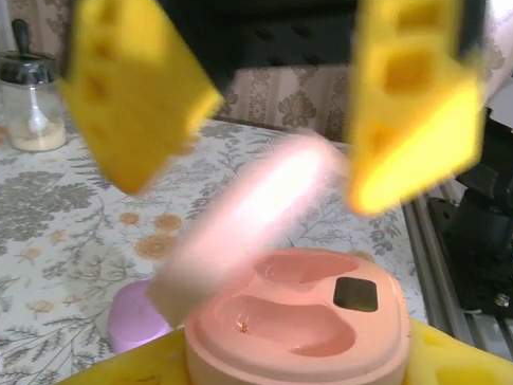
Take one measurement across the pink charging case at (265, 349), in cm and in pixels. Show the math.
Actual size ≈ 3.5 cm
Endpoints: (187, 349), (408, 349)
Size in pixels = 408 − 187 = 221 px
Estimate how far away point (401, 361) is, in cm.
6.4
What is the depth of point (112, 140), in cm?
11.3
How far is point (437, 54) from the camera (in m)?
0.082
